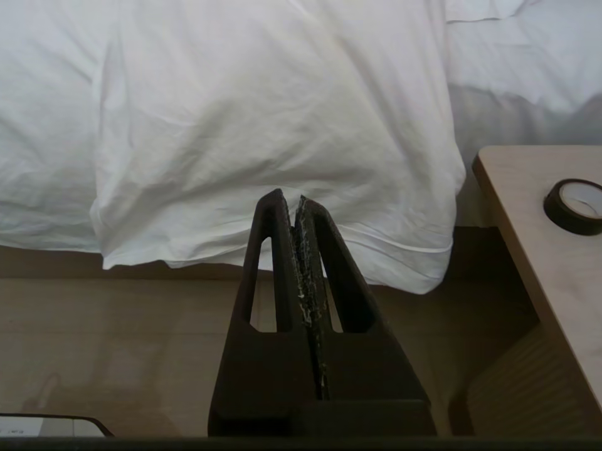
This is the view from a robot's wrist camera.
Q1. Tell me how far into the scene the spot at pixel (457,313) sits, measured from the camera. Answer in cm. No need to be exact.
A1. 88 centimetres

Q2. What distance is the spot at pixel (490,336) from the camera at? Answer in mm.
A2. 856 millimetres

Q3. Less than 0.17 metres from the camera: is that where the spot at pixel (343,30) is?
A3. no

